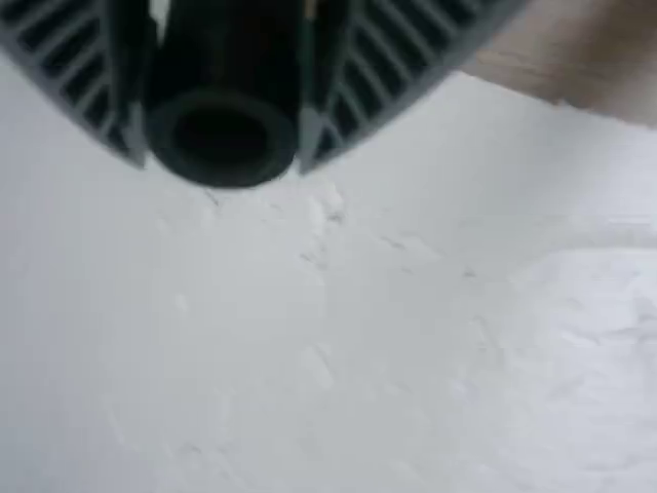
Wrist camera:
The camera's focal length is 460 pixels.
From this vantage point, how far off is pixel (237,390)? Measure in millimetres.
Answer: 262 mm
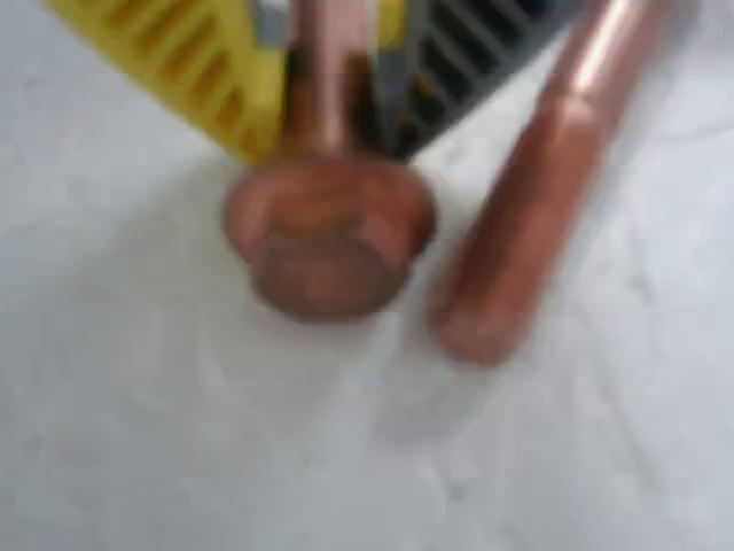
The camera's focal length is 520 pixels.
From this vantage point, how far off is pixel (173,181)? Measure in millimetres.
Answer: 132 mm
